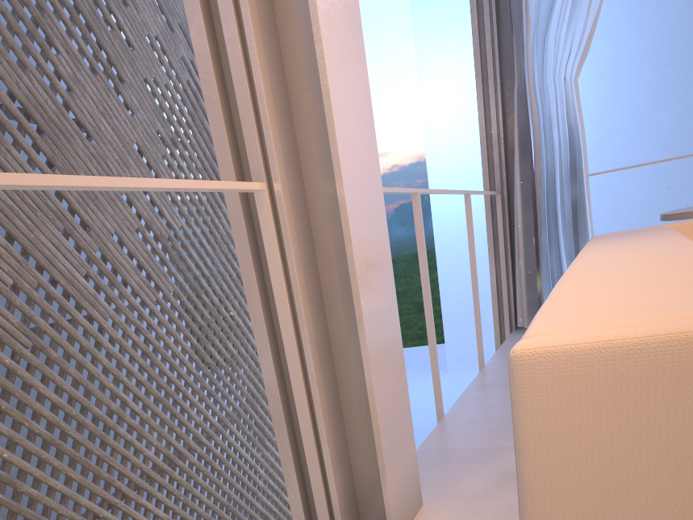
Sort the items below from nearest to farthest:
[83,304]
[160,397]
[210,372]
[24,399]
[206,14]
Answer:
[206,14] < [24,399] < [83,304] < [160,397] < [210,372]

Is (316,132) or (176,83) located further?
(176,83)

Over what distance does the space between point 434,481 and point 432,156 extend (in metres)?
8.14

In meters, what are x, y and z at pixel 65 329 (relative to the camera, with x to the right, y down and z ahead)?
(-1.11, 0.26, 2.73)

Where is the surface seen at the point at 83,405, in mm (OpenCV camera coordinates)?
(-1077, 558, 2705)

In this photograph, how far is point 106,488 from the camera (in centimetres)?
276

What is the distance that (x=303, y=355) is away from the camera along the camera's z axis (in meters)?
0.91

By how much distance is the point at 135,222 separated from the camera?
3436mm

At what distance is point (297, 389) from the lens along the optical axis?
901mm

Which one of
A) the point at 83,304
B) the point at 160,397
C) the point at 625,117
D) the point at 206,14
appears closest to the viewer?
the point at 206,14

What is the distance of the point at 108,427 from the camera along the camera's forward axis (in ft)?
9.48

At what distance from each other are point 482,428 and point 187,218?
2.87m

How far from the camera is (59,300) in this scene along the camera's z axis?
2.74 m

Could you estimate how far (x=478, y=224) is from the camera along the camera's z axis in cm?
890

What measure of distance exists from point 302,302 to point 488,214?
6.09 feet

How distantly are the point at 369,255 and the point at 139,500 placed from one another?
2408 millimetres

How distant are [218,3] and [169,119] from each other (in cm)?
326

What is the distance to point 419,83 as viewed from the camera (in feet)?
29.7

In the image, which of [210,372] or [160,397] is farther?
[210,372]

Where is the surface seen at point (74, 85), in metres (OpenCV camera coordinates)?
(-1.12, -0.66, 3.22)

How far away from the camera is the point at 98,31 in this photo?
351cm

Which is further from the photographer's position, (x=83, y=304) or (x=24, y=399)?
(x=83, y=304)

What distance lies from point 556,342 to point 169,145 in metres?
3.83
